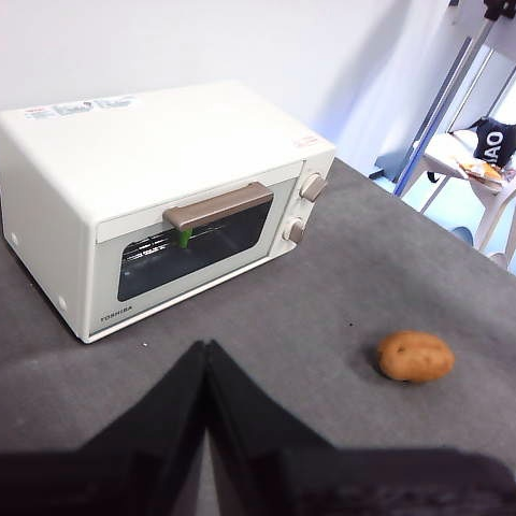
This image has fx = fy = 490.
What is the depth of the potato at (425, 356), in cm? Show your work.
Actual size ≈ 9.1 cm
Endpoints: (377, 356), (454, 356)
Size in the image = 454 - 377 = 77 px
Depth = focal length * actual size / size in the image = 490 * 9.1 / 77 = 57.9 cm
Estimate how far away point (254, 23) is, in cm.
94.1
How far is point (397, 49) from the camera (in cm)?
133.6
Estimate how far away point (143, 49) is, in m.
0.822
